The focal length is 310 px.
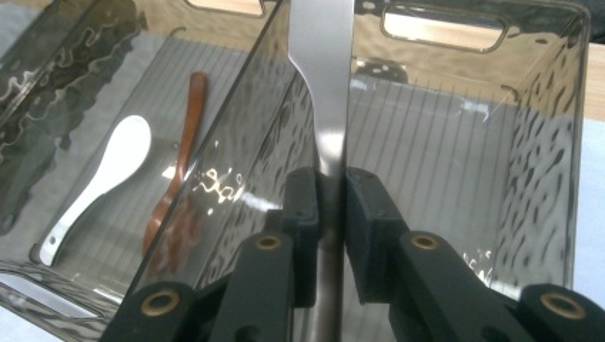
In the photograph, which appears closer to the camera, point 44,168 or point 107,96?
point 44,168

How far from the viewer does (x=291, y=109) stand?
26.6 cm

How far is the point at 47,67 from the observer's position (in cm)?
25.2

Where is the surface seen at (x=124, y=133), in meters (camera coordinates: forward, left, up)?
(0.255, 0.147, 0.032)

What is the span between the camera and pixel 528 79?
0.750 ft

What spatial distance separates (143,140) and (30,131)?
93mm

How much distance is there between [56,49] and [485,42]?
1.105ft

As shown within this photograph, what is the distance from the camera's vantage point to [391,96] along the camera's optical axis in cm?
25.9

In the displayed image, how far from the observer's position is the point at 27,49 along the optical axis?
0.786 feet

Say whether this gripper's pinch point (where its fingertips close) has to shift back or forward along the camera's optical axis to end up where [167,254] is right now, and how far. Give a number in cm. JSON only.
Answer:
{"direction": "forward", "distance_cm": 5.8}

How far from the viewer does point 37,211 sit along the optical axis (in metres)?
0.264

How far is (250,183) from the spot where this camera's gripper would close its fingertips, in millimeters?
142

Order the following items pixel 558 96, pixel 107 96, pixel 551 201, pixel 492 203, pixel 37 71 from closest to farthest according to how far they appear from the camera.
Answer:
pixel 551 201, pixel 558 96, pixel 492 203, pixel 37 71, pixel 107 96

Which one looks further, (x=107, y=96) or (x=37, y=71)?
(x=107, y=96)

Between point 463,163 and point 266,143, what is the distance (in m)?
0.152

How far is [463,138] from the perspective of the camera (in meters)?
0.237

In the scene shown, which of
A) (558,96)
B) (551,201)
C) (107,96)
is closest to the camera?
(551,201)

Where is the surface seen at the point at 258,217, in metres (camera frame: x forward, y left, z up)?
(0.234, 0.033, -0.035)

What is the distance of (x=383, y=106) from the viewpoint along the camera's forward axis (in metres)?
0.256

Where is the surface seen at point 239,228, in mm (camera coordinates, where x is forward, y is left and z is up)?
(233, 47, -43)

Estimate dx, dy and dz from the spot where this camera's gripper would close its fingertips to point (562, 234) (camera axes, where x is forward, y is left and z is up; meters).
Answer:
(0.027, -0.109, -0.022)

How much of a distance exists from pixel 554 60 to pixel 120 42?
0.362 metres

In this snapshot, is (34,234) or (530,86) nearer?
(530,86)

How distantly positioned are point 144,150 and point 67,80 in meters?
0.100

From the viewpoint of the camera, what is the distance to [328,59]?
0.301ft

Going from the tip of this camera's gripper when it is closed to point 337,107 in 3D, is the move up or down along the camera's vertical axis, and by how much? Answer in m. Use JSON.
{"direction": "up", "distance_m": 0.025}
